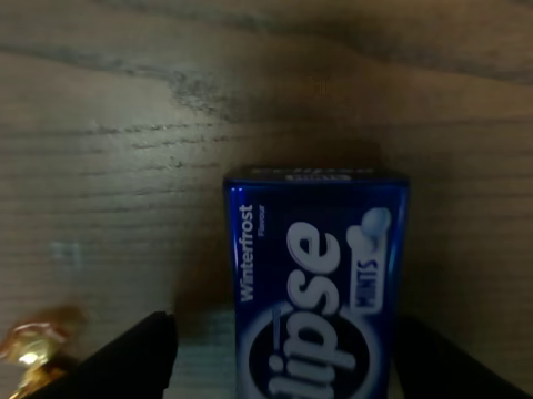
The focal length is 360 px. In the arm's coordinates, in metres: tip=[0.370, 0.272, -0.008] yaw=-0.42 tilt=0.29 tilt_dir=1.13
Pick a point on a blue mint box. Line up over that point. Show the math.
Blue mint box: pixel (317, 277)
Going straight down, the gripper lands at: (290, 314)
Gap right in the picture ≈ 0.006 m
Gap up in the picture ≈ 0.019 m
Picture right, in the arm's axes = (cos(yaw), sin(yaw)) = (cos(-0.42), sin(-0.42)) = (0.913, -0.408)
Picture up, in the arm's axes = (-sin(yaw), cos(yaw)) = (0.408, 0.913)
Move = gap right · picture right + gap up · picture up = 0.006 · (0.913, -0.408) + 0.019 · (0.408, 0.913) = (0.013, 0.015) m
New position = tip + move = (0.370, 0.272) + (0.013, 0.015) = (0.383, 0.287) m
Distance to move = √(0.013² + 0.015²) = 0.01985 m
Lined up before moving (within 0.02 m)? 0.01985 < 0.02, so yes
